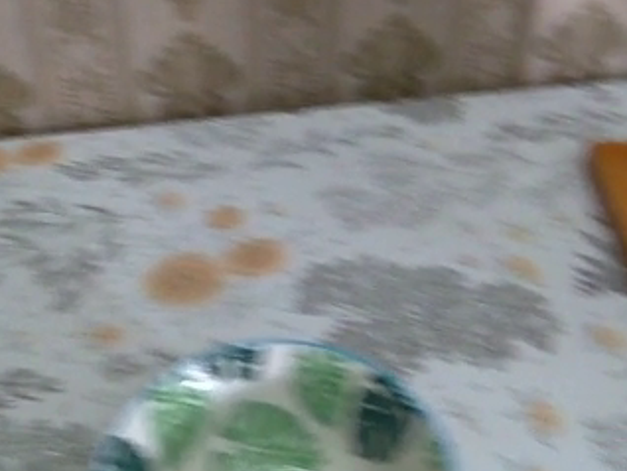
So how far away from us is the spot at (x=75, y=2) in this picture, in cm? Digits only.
47.3
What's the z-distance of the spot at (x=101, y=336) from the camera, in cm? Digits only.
37.6
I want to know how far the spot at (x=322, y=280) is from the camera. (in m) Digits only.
0.408
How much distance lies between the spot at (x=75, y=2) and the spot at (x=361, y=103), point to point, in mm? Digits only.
210
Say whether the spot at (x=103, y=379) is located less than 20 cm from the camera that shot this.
no
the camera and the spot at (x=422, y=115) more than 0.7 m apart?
no
